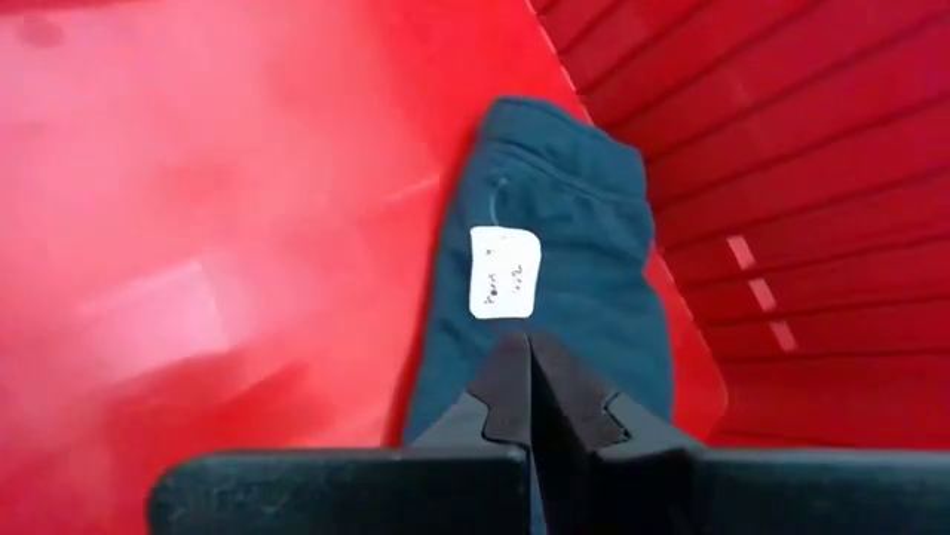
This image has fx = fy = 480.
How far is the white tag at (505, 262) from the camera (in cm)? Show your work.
Physical size ~ 4.8 cm
Endpoints: (504, 317), (506, 228)
Size in pixels = sqrt((506 - 504)**2 + (317 - 228)**2) = 89 px
Depth = focal length * physical size / size in pixels = 480 * 4.8 / 89 = 25.9 cm
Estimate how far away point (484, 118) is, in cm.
27.8
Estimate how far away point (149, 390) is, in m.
0.20
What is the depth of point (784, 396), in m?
0.32
